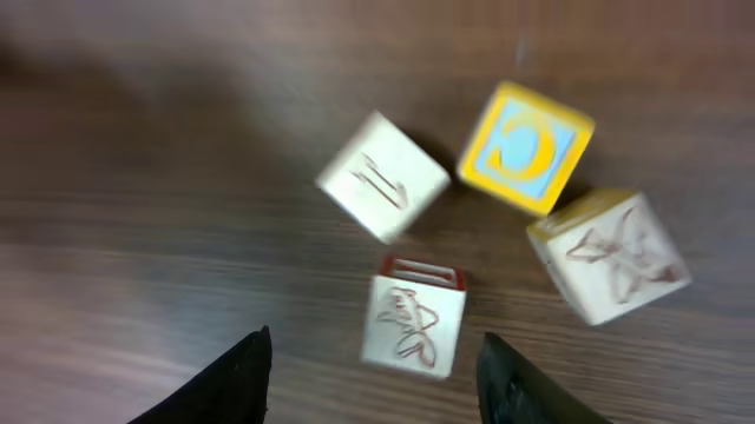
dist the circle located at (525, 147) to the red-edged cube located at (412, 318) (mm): 63
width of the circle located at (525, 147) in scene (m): 0.030
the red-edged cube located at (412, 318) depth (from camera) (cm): 12.4
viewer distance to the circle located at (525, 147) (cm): 11.2
